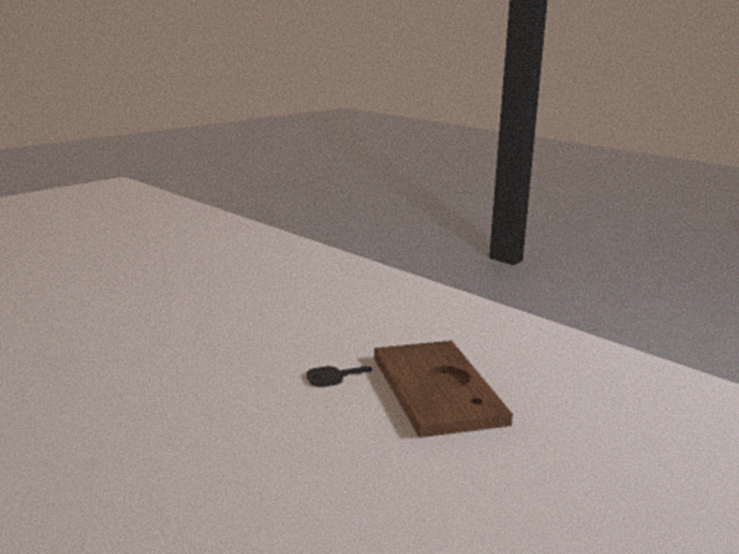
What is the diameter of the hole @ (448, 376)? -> 31 mm
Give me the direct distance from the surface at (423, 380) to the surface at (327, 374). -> 69 mm
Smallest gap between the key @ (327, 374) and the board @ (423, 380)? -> 6 mm
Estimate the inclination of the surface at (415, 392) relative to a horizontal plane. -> 0°
